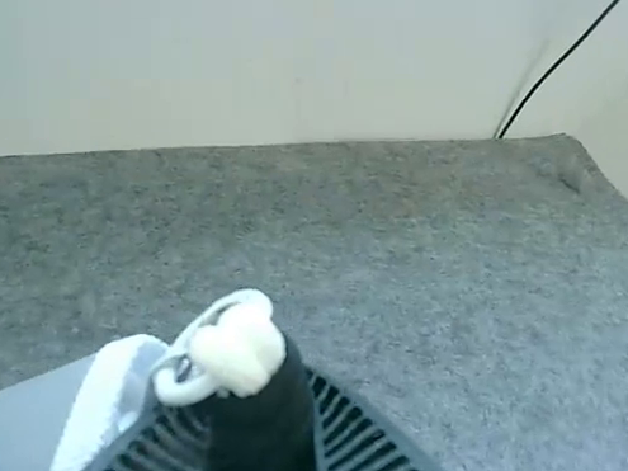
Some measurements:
What distance is point (510, 257) from the camera at? (in cm)
Answer:
Somewhere near 46.4 centimetres.
Not the pixel distance, the real one: how far is point (152, 102) from point (510, 257)? (in cm)
Answer:
Around 31.0 centimetres, point to point.
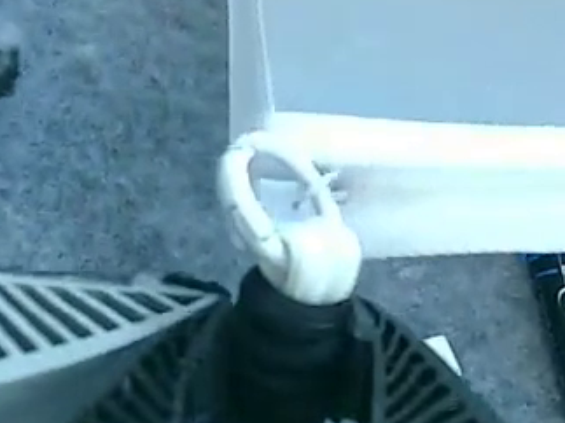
What distance is point (270, 179) from the camera at? (in cm)
Answer:
Somewhere near 13.3 centimetres.
Not the pixel distance, the real one: how far is point (506, 362) from point (205, 222)? (in cm)
Answer:
Around 9.8 centimetres, point to point.
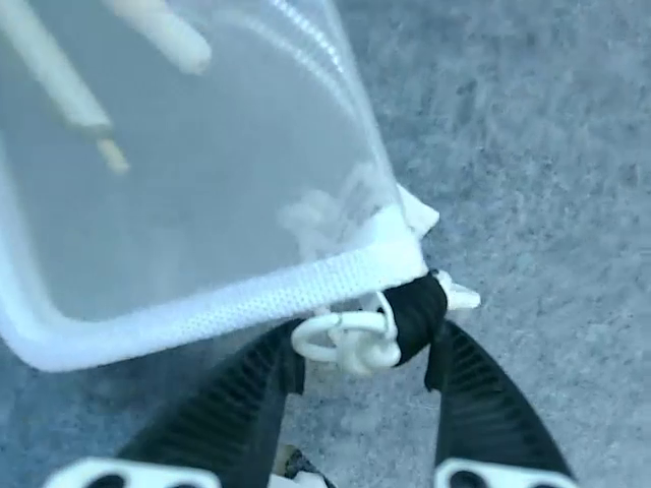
What distance is point (445, 52) from the camera at? (in cm)
Answer:
Somewhere near 17.0 centimetres.
Not the pixel distance, the real one: how far is point (569, 405) from point (585, 196)? (in cm)
Answer:
Around 9.0 centimetres, point to point.
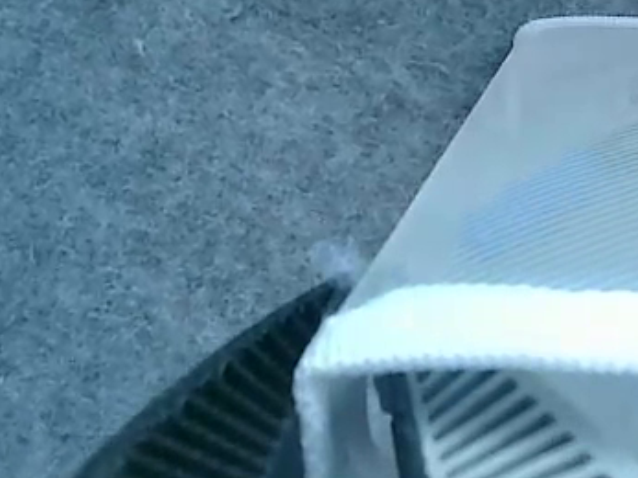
What distance is point (249, 223) from the camera at? (in cm)
Answer:
Somewhere near 31.0 centimetres.
Not the pixel distance, the real one: how far is point (160, 473) from point (517, 410)? (in cm)
Answer:
Around 3.9 centimetres, point to point.
